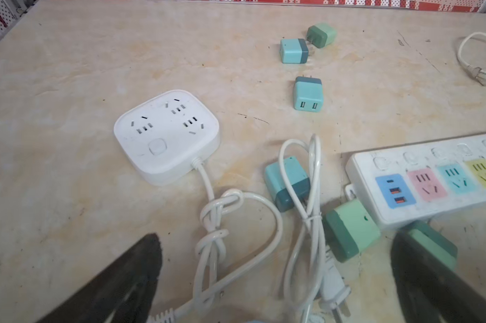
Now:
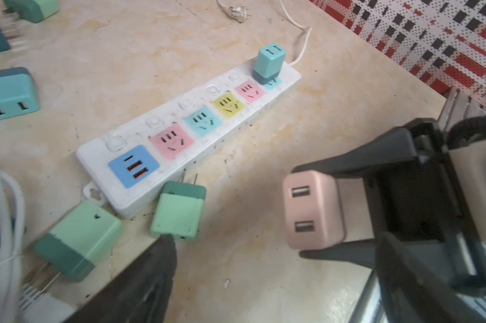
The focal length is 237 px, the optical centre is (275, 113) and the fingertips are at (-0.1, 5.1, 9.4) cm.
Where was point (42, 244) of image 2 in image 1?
[331, 218]
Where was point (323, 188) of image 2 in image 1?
out of view
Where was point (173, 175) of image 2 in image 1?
[425, 217]
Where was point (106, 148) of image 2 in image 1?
[374, 164]
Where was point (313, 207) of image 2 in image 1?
out of view
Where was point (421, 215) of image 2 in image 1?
out of view
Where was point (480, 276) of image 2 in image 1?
out of view
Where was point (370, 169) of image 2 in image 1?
out of view
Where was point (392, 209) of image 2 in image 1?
out of view
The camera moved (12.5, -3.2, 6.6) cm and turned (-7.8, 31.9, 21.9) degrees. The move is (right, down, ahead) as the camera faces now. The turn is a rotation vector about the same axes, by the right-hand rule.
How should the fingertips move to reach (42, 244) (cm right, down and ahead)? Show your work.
Same point in image 1: (331, 218)
Lens distortion: small
Without the rotation = (331, 218) rotated by (7.8, -31.9, -21.9) degrees = (227, 179)
Parallax in x = 227 - 42 = 185 px
Pixels from centre = 227 - 275 = -48 px
Depth = (focal length * move right - pixels from centre * move ahead) / parallax = (237 * 12.5 - (-48) * 6.6) / 185 = (2962.5 - (-316.8)) / 185 = 3279.3 / 185 = 17.7 cm
Right of the camera ~ -17.5 cm
Down from the camera ~ 9.2 cm
Offset = (right, down, depth) - fingertips = (-17.5, 9.2, 17.7) - (-0.1, 5.1, 9.4) = (-17.4, 4.1, 8.3) cm
Between the fingers? no
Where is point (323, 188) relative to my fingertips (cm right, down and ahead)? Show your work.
Same point in image 1: out of view, so can't triangulate
Depth ~ 14.1 cm
Right of the camera ~ 2.9 cm
Down from the camera ~ 4.2 cm
Offset = (right, down, depth) - fingertips = (2.9, 4.2, 14.1) - (-0.1, 5.1, 9.4) = (3.0, -0.9, 4.7) cm
Between the fingers? no
